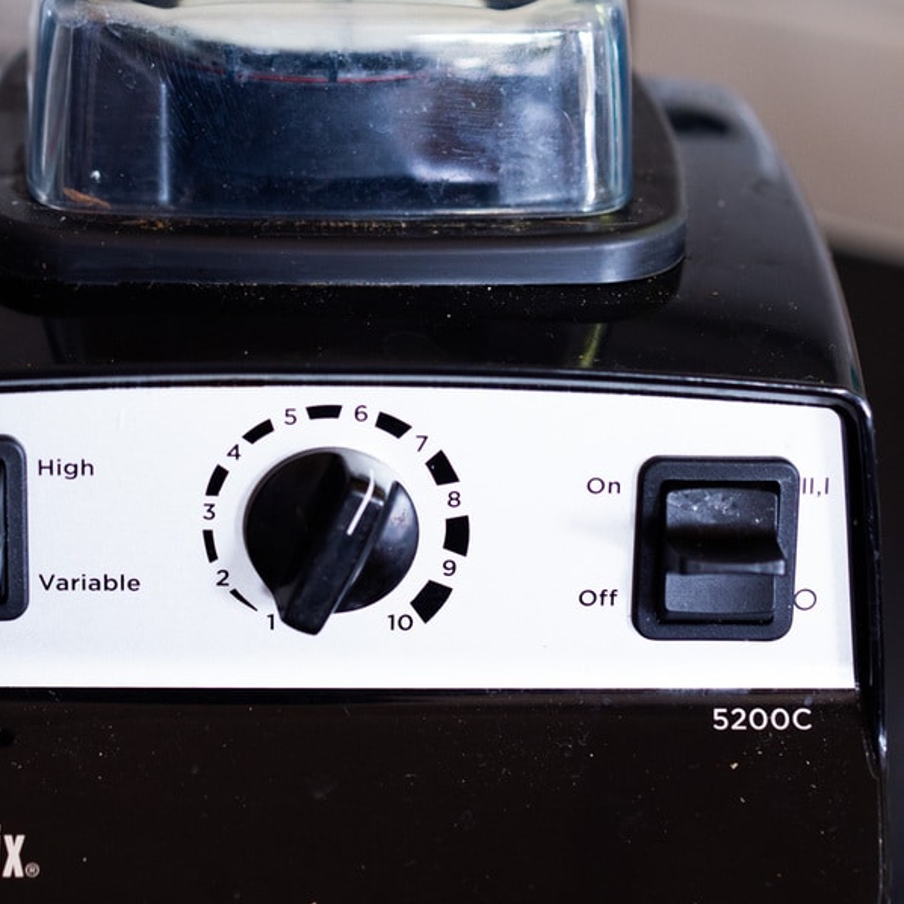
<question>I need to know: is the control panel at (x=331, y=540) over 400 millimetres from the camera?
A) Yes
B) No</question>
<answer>A</answer>
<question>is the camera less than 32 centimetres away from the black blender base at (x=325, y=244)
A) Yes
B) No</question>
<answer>B</answer>
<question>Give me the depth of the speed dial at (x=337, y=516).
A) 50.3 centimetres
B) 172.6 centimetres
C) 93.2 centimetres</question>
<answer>A</answer>
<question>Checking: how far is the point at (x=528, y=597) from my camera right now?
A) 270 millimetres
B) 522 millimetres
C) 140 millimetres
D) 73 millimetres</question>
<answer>B</answer>
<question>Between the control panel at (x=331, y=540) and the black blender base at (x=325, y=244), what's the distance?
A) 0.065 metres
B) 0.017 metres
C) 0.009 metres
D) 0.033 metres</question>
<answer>A</answer>
